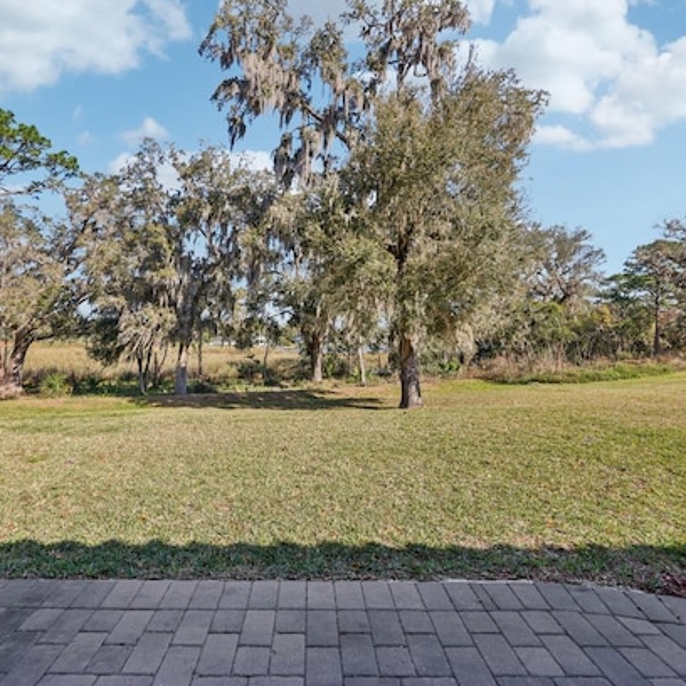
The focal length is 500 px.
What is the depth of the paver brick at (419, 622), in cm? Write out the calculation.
Edges: (400, 622), (433, 622)
Physical span ≈ 16.0 cm
Span in pixels = 433 - 400 = 33 px
Depth = focal length · physical span / span in pixels = 500 · 16.0 / 33 = 242.4 cm
